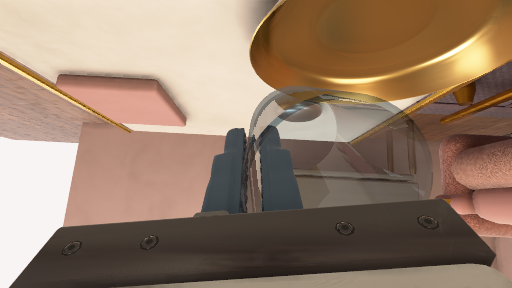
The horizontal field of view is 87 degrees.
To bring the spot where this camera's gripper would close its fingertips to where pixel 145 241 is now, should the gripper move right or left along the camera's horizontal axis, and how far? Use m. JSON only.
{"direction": "left", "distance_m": 0.027}

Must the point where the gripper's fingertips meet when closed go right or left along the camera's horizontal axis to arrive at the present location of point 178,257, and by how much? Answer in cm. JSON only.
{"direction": "left", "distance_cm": 1.7}

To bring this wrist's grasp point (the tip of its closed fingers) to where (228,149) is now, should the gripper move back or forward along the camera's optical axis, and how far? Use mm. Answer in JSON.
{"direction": "back", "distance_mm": 26}

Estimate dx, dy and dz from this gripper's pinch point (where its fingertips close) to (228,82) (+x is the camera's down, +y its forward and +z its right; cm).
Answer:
(-12.1, 37.7, -5.3)

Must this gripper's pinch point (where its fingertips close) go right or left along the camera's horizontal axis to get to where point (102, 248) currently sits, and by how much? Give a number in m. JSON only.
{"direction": "left", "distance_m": 0.038}

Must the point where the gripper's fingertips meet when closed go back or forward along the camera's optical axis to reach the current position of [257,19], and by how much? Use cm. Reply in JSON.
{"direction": "forward", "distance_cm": 18.5}

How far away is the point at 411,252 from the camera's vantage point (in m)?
0.06

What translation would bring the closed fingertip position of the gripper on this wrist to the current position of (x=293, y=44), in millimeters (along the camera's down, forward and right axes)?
(-136, 211, 53)

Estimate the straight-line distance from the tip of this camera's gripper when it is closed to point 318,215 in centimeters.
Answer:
9.4

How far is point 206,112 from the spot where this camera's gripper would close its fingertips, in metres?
0.59

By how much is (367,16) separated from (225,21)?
0.577 ft

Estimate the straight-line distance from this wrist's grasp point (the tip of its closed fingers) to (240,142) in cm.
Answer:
2.2

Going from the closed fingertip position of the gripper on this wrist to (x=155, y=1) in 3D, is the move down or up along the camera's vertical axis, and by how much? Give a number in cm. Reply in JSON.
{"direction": "up", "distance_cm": 17.0}

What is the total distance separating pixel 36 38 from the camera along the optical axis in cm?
41.9

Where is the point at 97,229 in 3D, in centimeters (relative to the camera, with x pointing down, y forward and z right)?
(2.4, 7.7, -4.5)

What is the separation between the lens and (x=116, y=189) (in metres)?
2.55

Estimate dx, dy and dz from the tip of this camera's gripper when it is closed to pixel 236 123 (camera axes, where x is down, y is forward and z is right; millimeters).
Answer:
(-61, 662, -58)

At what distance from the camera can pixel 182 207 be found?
8.308 ft

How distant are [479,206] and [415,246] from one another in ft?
5.08

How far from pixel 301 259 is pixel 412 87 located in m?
0.44
